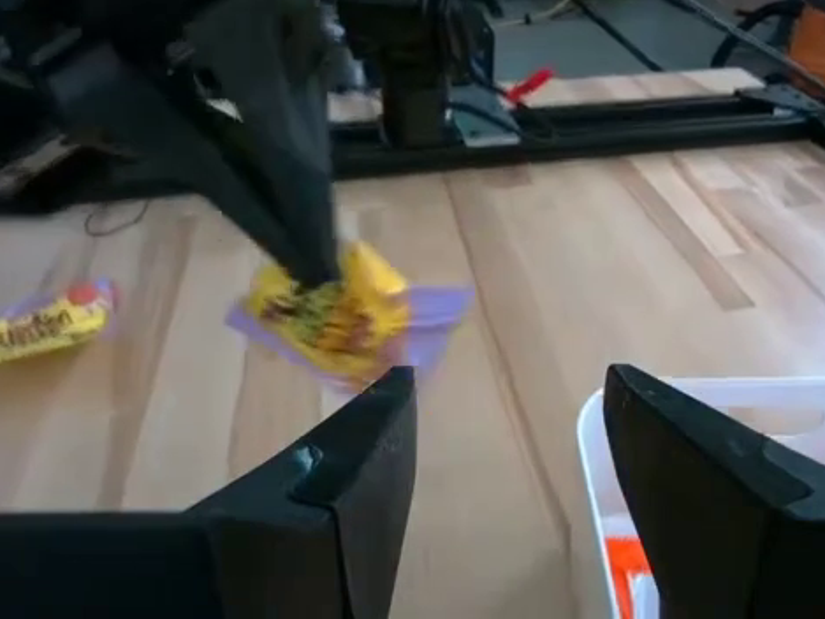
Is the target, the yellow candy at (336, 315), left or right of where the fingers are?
left
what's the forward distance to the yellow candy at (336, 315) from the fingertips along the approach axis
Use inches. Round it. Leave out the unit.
3
